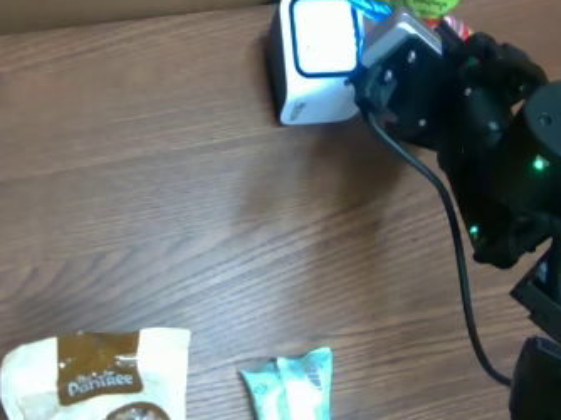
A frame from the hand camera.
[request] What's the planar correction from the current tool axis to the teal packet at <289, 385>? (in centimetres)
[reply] Shift 6 centimetres right and 31 centimetres down.
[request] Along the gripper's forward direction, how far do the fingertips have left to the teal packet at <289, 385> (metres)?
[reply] 0.28 metres forward.
